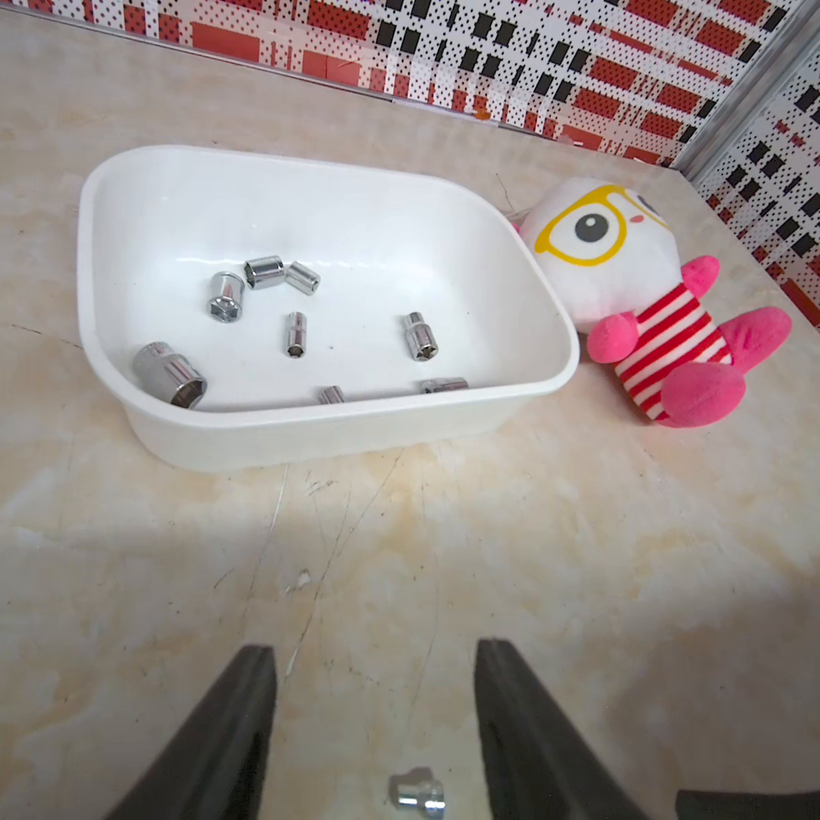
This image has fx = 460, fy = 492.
Q: Sweeping sideways from the photo's centre, which direction gets you to the edge without ever passing the plush doll, left or right?
A: left
Q: From the middle of the image, which direction, left or right, should a sideways sweep go so that it meets the plush doll on its way to the border?
A: right
